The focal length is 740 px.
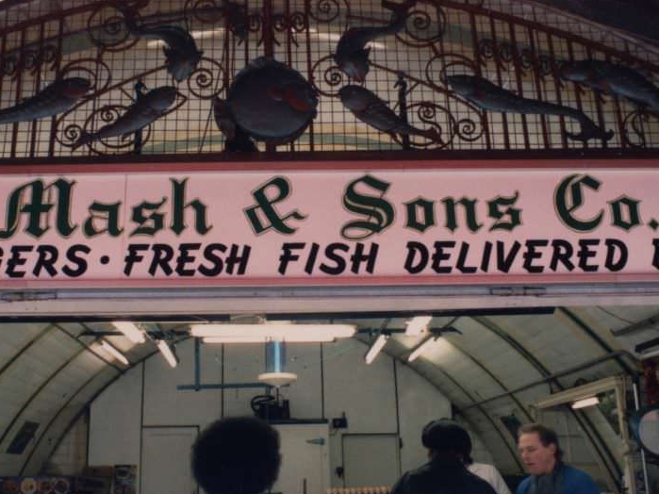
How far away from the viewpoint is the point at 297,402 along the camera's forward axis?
16.7 metres

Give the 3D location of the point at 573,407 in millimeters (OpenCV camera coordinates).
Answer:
(3457, 2294, 10709)

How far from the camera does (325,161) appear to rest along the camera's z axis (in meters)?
3.45

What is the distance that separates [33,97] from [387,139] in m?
3.43

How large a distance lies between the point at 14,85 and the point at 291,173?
86.3 inches

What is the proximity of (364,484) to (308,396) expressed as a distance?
228 centimetres

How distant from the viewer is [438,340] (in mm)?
13534

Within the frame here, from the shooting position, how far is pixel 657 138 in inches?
166

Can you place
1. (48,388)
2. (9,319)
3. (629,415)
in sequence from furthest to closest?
(48,388)
(629,415)
(9,319)

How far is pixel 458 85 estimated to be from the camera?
12.1ft

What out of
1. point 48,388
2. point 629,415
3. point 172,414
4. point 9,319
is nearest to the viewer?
point 9,319

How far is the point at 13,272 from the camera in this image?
322 centimetres

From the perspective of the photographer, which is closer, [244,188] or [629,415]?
[244,188]

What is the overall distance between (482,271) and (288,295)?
868mm

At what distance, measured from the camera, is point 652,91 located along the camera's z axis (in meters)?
3.83

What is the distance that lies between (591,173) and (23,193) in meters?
2.62

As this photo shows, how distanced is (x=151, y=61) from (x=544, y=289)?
9.84ft

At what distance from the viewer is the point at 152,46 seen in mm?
4765

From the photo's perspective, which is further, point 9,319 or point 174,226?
point 9,319

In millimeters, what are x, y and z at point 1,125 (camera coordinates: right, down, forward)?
(-1804, -667, 3956)

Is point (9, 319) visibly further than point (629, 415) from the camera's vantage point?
No

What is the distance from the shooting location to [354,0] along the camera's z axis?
14.5 ft

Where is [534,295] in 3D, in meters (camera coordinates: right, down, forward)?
(0.91, 0.22, 3.38)
